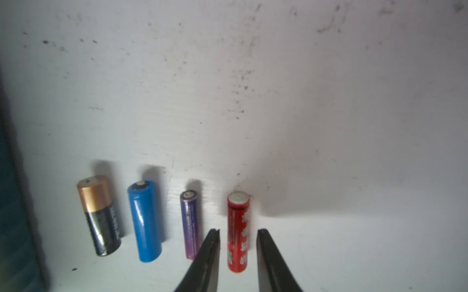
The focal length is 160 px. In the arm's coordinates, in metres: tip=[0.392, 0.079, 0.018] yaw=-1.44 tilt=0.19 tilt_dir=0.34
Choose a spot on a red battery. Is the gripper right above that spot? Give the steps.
Red battery: at (237, 215)
Spot straight below the gripper: (235, 236)
Error right in the image ≈ 0.002 m
Error up in the image ≈ 0.015 m
Image right, in the arm's axes = (cos(yaw), sin(yaw)) = (cos(-1.44), sin(-1.44)) = (0.130, -0.991)
Image up, in the arm's axes = (-sin(yaw), cos(yaw)) = (0.991, 0.130)
Move = error right · image right + error up · image up = 0.002 · (0.130, -0.991) + 0.015 · (0.991, 0.130) = (0.015, 0.000) m
Target = tip + move = (0.392, 0.079) + (0.015, 0.000) = (0.407, 0.079) m
Distance to move = √(0.015² + 0.000²) = 0.015 m
Lined up (within 0.02 m)? 0.015 < 0.02, so yes
